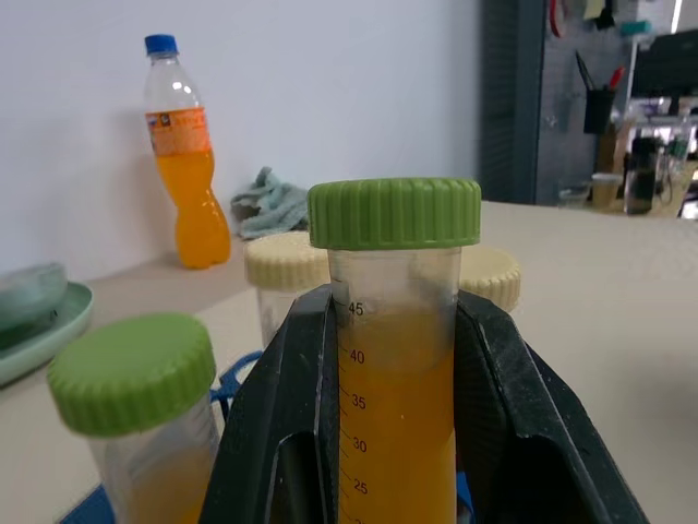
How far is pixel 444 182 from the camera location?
7.3 cm

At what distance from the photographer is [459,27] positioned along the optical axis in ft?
3.329

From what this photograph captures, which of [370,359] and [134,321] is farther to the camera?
[134,321]

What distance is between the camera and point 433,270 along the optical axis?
80mm

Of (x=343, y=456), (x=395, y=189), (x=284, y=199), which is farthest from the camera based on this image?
(x=284, y=199)

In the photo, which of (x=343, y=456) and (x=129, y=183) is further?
(x=129, y=183)

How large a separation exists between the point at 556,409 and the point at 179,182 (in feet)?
1.571

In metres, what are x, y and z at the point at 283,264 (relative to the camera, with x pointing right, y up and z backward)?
(-0.023, 0.000, -0.149)

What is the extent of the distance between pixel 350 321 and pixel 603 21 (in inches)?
62.49

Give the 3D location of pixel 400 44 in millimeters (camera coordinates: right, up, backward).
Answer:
(101, 445, -856)

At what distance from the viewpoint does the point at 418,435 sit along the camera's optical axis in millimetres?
86

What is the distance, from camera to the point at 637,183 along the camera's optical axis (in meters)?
1.162

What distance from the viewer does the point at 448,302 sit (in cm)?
8.4

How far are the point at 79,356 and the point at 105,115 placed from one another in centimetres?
47.9

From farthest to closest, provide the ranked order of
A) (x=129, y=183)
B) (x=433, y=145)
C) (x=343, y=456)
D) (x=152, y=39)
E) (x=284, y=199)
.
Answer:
1. (x=433, y=145)
2. (x=284, y=199)
3. (x=129, y=183)
4. (x=152, y=39)
5. (x=343, y=456)

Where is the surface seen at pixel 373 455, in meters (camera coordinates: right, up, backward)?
(0.005, -0.040, -0.089)

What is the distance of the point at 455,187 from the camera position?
0.241ft

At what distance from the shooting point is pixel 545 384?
6.4 cm

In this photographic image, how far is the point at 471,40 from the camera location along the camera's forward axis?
1076 millimetres

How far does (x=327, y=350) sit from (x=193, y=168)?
44.4cm

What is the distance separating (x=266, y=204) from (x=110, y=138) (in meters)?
0.207

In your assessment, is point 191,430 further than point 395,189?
Yes
